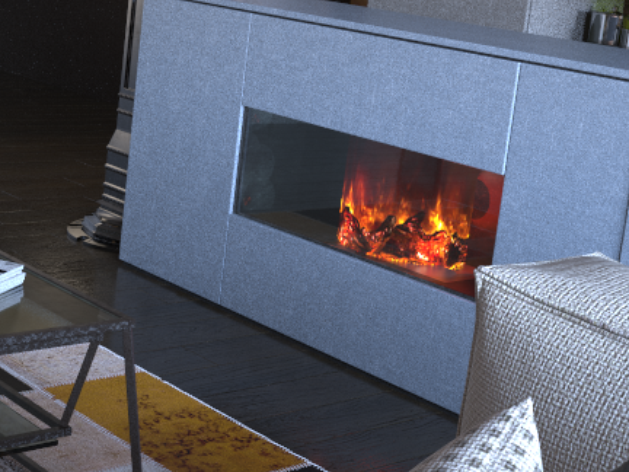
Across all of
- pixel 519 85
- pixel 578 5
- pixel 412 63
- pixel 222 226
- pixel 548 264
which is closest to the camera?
pixel 548 264

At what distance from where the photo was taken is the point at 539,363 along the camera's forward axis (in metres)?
1.56

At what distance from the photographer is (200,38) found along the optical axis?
11.6 ft

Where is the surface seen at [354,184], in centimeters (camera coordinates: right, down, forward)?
(10, -13, 318)

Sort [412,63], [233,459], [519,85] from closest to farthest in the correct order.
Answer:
1. [233,459]
2. [519,85]
3. [412,63]

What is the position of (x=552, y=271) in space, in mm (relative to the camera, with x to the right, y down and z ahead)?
(298, 44, 1662)

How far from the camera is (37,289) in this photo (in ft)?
7.02

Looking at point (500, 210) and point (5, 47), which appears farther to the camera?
point (5, 47)

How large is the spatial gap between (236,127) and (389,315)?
707 millimetres

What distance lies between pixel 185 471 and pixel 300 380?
2.14ft

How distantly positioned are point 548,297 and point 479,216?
132 centimetres

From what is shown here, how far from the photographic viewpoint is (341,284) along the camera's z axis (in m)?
3.21

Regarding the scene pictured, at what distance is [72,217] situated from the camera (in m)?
4.39

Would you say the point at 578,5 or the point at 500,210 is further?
the point at 578,5

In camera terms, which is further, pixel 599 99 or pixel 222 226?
pixel 222 226

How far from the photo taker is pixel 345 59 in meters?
3.14

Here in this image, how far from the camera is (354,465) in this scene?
8.69 feet

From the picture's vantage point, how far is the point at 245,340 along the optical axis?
3.34 meters

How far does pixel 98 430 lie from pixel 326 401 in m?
0.59

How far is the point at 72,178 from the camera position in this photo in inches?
198

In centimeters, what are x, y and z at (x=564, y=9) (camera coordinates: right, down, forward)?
(110, -100, 573)

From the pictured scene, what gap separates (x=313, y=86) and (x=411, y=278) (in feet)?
1.81

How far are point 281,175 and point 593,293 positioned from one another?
6.04 ft
